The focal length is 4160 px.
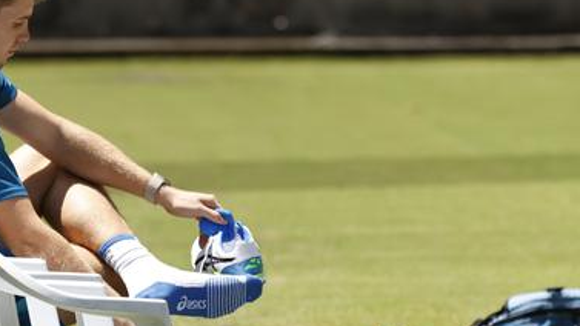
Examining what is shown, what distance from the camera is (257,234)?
856 inches

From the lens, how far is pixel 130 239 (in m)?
10.9

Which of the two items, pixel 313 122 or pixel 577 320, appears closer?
pixel 577 320

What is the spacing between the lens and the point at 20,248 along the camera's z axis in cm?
1022

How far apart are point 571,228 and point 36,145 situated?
33.1 ft

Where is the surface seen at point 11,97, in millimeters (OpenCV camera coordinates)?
(-800, -188, 11962)

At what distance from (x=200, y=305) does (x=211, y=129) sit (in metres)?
22.0

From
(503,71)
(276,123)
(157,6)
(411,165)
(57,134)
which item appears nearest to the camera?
(57,134)

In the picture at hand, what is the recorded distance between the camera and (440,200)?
24041mm

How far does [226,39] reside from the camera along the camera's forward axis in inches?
1910

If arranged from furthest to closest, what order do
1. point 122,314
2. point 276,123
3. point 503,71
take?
point 503,71 → point 276,123 → point 122,314

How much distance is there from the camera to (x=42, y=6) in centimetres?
4820

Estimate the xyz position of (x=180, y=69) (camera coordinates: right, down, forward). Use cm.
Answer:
(-113, -96, 4312)

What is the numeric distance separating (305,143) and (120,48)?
1652 centimetres

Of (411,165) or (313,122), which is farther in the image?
(313,122)

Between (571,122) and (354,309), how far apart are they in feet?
50.5

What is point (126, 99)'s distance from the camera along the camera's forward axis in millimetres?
36428

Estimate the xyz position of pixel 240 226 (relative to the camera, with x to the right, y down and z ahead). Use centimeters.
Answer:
(-13, 16, 1069)

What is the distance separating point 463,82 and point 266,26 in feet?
33.1

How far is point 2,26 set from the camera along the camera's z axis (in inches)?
419

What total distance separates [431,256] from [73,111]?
47.3 ft

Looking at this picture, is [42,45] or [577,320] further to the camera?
[42,45]

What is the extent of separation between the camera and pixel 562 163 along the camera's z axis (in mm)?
27428
